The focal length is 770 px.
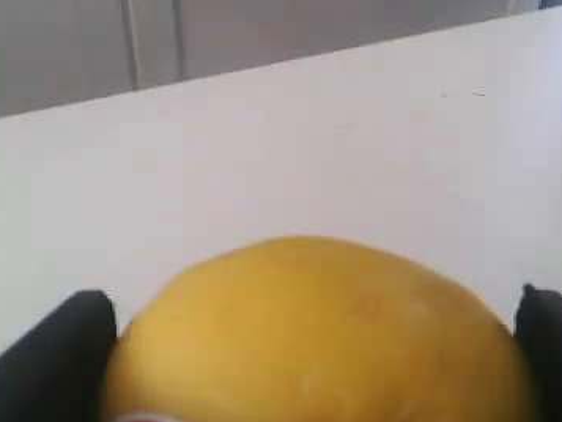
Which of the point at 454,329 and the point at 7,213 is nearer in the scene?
the point at 454,329

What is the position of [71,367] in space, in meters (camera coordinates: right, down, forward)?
(-0.026, 0.019, 0.100)

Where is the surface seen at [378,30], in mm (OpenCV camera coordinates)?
(137, -253, 1068)

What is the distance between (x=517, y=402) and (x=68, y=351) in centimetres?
5.6

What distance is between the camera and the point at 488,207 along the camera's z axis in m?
0.457

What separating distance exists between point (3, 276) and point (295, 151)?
7.20 inches

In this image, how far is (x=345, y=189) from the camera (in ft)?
1.541

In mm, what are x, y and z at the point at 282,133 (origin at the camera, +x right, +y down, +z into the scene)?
(1, -50, 498)

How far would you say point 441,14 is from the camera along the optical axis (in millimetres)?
1102

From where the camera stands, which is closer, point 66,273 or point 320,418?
point 320,418

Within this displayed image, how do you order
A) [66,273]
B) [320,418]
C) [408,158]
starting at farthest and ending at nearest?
[408,158]
[66,273]
[320,418]

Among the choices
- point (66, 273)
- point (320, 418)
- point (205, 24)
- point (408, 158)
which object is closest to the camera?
point (320, 418)

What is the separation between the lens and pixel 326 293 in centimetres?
9.8

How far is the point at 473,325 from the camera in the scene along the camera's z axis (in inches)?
3.96

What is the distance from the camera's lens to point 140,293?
0.418m

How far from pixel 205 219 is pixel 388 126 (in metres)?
0.138

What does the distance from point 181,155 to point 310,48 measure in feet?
1.931

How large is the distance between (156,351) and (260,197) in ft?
1.206

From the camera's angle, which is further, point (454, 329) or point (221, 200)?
point (221, 200)

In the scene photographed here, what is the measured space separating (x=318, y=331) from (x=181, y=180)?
386 mm

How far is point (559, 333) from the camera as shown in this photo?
10.1 cm

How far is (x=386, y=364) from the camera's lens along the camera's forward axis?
9.2cm

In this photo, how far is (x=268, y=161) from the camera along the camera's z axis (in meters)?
0.483
